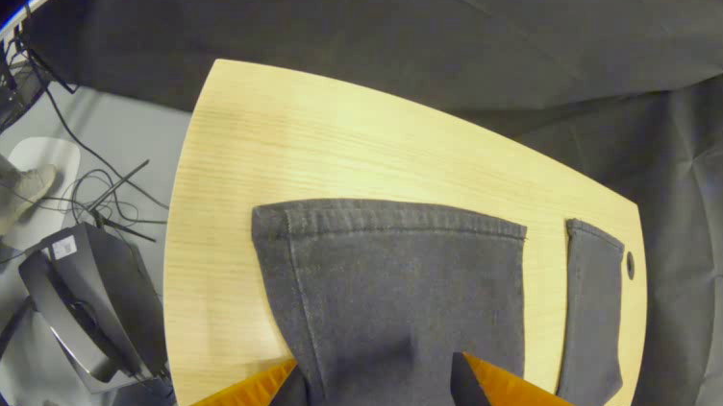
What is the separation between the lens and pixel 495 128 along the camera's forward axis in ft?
4.103

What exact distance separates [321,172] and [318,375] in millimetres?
159

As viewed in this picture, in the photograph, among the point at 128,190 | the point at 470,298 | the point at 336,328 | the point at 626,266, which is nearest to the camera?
the point at 336,328

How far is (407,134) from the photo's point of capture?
0.269 m

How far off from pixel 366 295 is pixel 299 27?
2.676ft

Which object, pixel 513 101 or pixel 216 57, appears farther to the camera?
pixel 513 101

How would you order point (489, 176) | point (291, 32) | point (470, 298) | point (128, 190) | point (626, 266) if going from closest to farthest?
point (470, 298)
point (489, 176)
point (626, 266)
point (291, 32)
point (128, 190)

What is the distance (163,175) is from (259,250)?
1.110 meters

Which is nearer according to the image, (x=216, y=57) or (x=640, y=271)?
(x=640, y=271)

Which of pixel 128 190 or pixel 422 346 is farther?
pixel 128 190

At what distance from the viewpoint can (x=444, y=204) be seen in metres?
0.253

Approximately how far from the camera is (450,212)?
0.251 metres

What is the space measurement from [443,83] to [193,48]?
82.5 cm

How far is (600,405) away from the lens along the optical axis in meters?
0.300

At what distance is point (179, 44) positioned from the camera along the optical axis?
0.696 meters

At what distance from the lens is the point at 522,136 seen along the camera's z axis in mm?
1298

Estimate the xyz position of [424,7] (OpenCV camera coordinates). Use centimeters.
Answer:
(14.6, -57.0, 62.0)

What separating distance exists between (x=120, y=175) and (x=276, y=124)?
1.140m

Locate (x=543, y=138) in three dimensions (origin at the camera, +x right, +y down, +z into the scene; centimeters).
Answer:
(83.0, -35.8, 121.7)

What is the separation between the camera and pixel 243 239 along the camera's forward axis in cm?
18.6

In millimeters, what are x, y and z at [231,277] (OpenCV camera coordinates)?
(-82, 52, 176)

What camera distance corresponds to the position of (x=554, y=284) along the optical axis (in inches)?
12.23

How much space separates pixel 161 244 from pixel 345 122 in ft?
3.472
